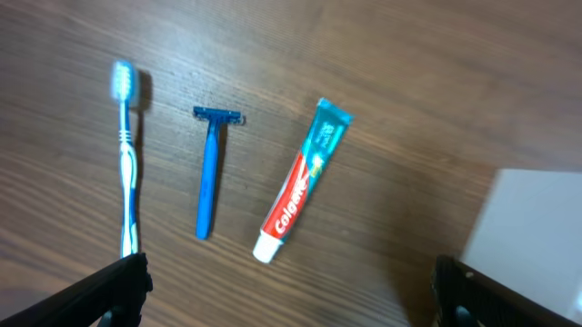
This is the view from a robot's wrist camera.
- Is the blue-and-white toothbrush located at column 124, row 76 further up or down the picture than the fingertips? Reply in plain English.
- In the picture, the blue-and-white toothbrush located at column 124, row 76 appears further up.
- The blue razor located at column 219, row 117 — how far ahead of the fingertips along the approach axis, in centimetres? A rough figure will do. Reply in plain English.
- Still 17cm.
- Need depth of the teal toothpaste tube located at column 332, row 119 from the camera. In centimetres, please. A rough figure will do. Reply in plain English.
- Maybe 25cm.
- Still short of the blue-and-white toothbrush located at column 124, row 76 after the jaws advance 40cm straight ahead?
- No
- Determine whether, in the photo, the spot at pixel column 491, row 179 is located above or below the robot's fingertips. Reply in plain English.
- The spot at pixel column 491, row 179 appears above the robot's fingertips in the photo.
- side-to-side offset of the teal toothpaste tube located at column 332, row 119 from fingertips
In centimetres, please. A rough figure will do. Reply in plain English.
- Roughly 4cm right.
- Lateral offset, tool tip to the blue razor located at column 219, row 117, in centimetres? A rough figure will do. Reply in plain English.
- Around 6cm left.
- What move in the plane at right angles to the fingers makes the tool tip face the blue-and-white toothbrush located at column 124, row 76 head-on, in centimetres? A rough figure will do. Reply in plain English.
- Approximately 14cm left and 3cm up.
